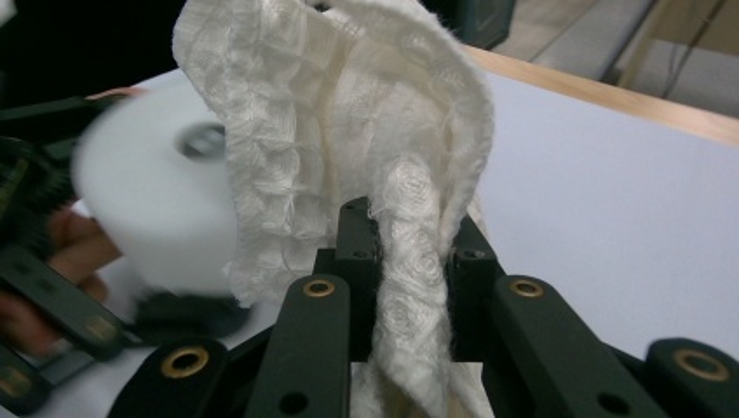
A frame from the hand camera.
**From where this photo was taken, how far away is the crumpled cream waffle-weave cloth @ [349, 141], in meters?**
0.101 m

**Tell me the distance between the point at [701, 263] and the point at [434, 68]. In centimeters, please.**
26.4 cm

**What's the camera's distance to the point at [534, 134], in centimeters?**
34.7 cm

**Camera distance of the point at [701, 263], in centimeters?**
24.6 cm

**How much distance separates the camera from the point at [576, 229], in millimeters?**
269 mm

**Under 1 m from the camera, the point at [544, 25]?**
nope

